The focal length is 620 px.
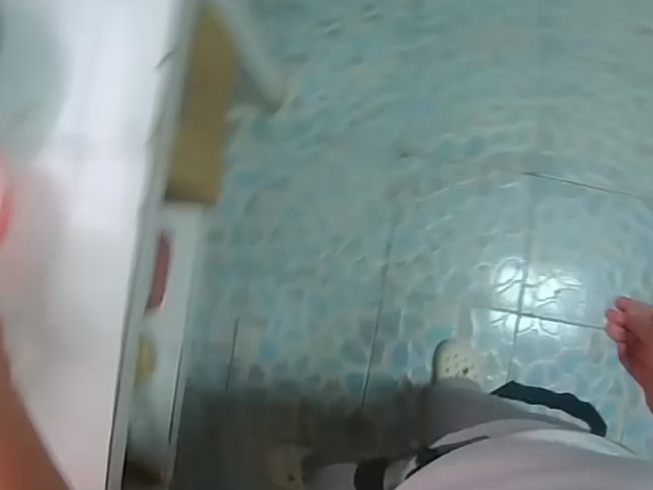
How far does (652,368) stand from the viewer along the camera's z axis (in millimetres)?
459

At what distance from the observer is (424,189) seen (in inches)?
52.51

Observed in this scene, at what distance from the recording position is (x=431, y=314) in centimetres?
130.6

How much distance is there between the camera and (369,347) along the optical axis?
1.317 metres

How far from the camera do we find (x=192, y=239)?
37.10 inches

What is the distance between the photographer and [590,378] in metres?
1.229

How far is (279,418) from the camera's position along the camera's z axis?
4.312 ft

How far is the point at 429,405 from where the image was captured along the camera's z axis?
1255mm
